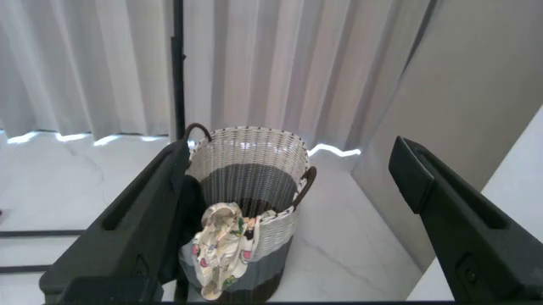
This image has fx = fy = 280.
**Question:** Could you figure out which of the surface at x=89, y=136 and the surface at x=260, y=157 is farther away?
**Answer:** The surface at x=89, y=136 is the more distant one.

**Question:** how far the surface at x=332, y=147 from the surface at x=298, y=254
Use meters. Roughly is fine.
**Answer:** approx 0.8 m

**Question:** Say whether the surface at x=109, y=176 is located less than 0.8 m from the camera that shot this.
**Answer:** No.

**Question:** Where along the depth axis is the surface at x=332, y=147, counting from the camera, in meters? Roughly is fine.
**Answer:** The depth is 1.7 m.

**Question:** How far from the camera would you say the surface at x=514, y=45 is, in meters? Roughly is fine.
**Answer:** The surface at x=514, y=45 sits about 0.9 m away.

**Question:** How far is the surface at x=514, y=45 away from the surface at x=89, y=136, in meters? Roughly is fine.
**Answer:** approx 1.9 m

**Question:** What depth does the camera see the surface at x=298, y=254 at, in meters? Roughly is fine.
**Answer:** Approximately 1.1 m.

**Question:** how far is the surface at x=109, y=176 from the surface at x=260, y=157 in real life
Use meters. Roughly is fine.
**Answer:** 0.8 m

